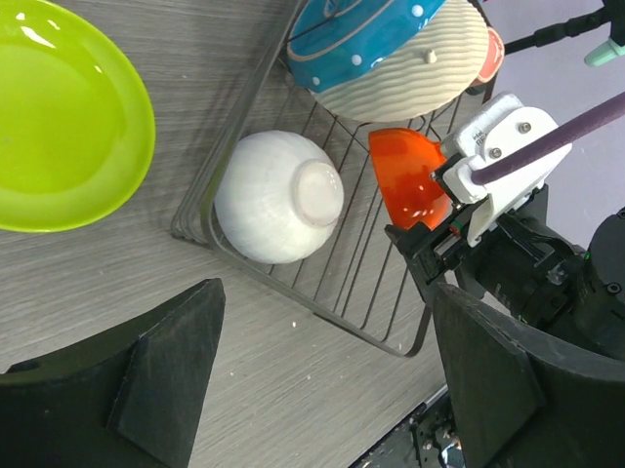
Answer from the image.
Can you estimate how wide the white bowl at (276, 195) actually is?
[a] 98 mm [b] 46 mm
-> [a]
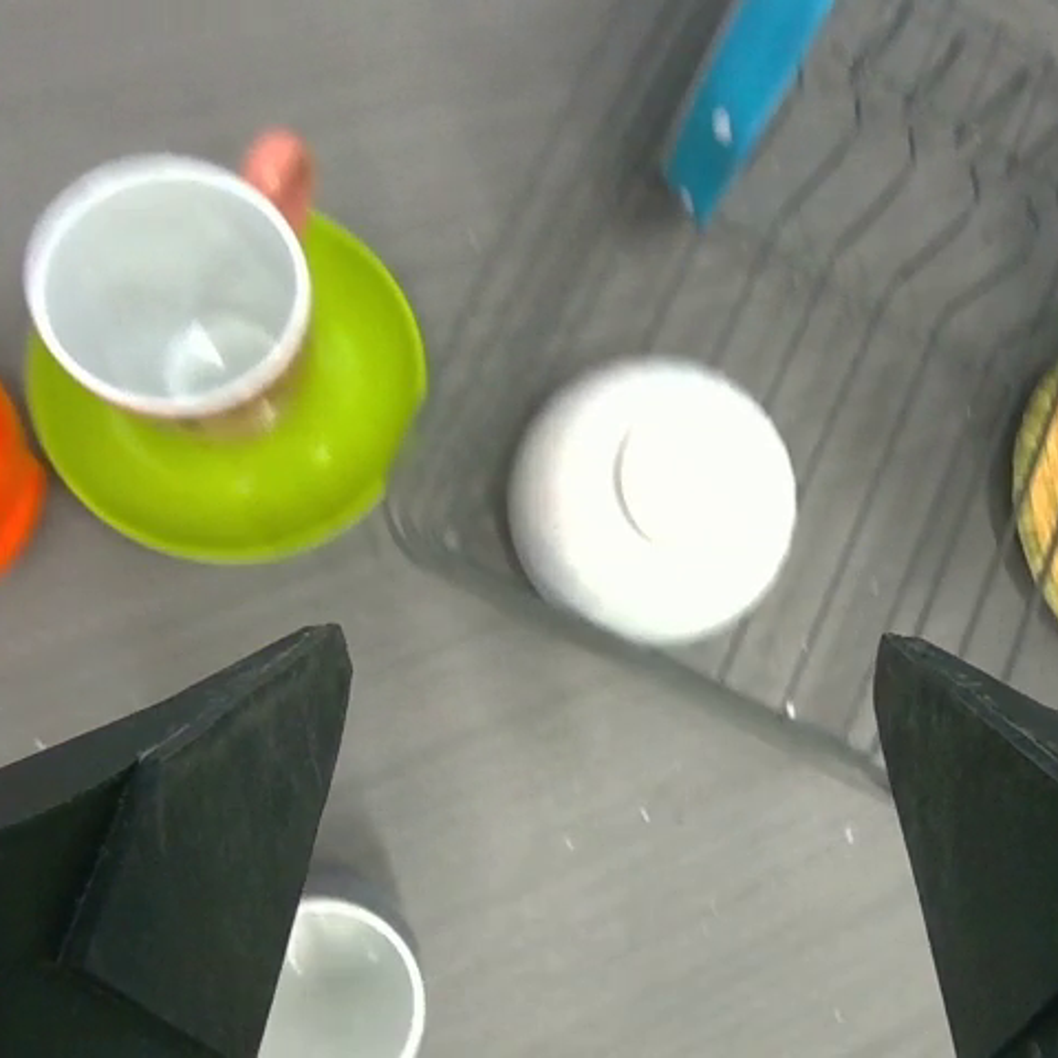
Can you estimate how wide the pink mug at (173, 285) actually is?
[a] 87 mm [b] 36 mm [c] 135 mm [d] 56 mm
-> [a]
